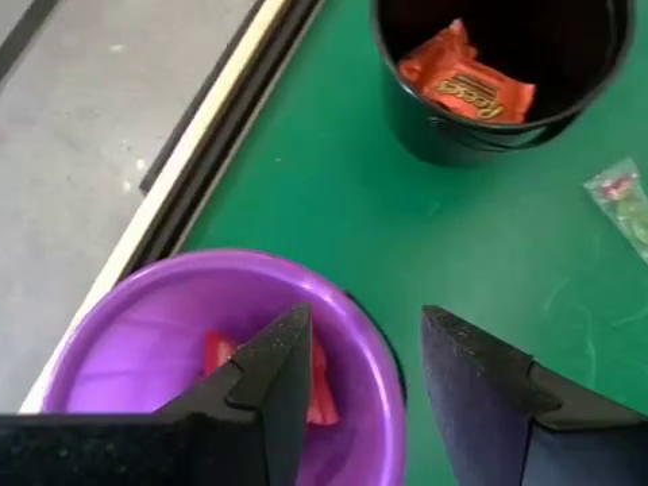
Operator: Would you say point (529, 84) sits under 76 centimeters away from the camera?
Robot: Yep
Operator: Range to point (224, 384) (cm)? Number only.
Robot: 6.6
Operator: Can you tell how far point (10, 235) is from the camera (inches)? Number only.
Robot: 48.0
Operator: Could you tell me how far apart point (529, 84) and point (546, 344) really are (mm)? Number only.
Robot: 193
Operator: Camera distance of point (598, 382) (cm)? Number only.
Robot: 31.7
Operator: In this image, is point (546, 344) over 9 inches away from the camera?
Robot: Yep
